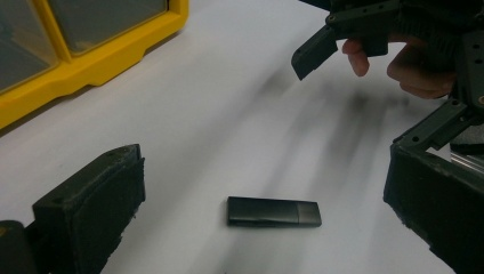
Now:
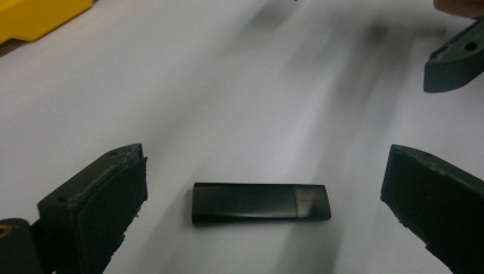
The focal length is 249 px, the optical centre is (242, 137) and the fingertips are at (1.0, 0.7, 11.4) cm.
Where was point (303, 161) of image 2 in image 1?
[307, 194]
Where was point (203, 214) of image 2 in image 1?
[235, 217]
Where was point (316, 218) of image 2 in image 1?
[311, 225]
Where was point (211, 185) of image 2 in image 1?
[240, 198]
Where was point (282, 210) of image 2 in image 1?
[288, 217]
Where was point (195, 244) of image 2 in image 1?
[228, 239]
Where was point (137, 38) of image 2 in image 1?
[178, 87]
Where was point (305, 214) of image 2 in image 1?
[304, 221]
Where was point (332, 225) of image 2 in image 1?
[322, 231]
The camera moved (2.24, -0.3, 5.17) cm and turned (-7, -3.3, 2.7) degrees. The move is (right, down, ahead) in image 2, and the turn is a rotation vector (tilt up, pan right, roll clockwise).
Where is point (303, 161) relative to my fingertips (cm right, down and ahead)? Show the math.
In image 1: (307, 194)
Lens distortion: too large to triangulate
Estimated depth ~ 13.4 cm
Right of the camera = (x - centre x) * depth / focal length = (303 - 242) * 13.4 / 249 = 3.3 cm
Down from the camera = (y - centre y) * depth / focal length = (161 - 137) * 13.4 / 249 = 1.3 cm
Offset = (right, down, depth) - fingertips = (3.3, 1.3, 13.4) - (1.0, 0.7, 11.4) = (2.3, 0.6, 2.0) cm
Between the fingers? no
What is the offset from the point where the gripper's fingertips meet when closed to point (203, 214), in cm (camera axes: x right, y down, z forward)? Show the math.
In image 1: (235, 217)
Lens distortion: small
Corrected for the turn = (235, 217) rotated by (7, 3.3, -2.7) degrees = (252, 184)
Parallax in x = 252 - 203 = 49 px
Pixels from centre = 252 - 242 = 10 px
Depth = (focal length * move right - pixels from centre * move ahead) / parallax = (249 * 2.24 - 10 * 5.17) / 49 = (557.76 - 51.7) / 49 = 506.06 / 49 = 10.3 cm
Right of the camera = (x - centre x) * depth / focal length = (203 - 242) * 10.3 / 249 = -1.6 cm
Down from the camera = (y - centre y) * depth / focal length = (214 - 137) * 10.3 / 249 = 3.2 cm
Offset = (right, down, depth) - fingertips = (-1.6, 3.2, 10.3) - (1.0, 0.7, 11.4) = (-2.6, 2.5, -1.1) cm
Between the fingers? no
